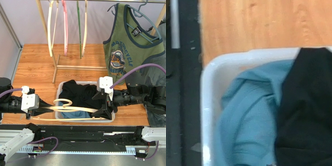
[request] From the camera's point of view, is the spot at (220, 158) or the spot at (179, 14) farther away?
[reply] the spot at (179, 14)
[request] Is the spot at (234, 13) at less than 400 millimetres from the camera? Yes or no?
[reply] no
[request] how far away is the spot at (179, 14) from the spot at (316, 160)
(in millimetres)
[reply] 348 millimetres
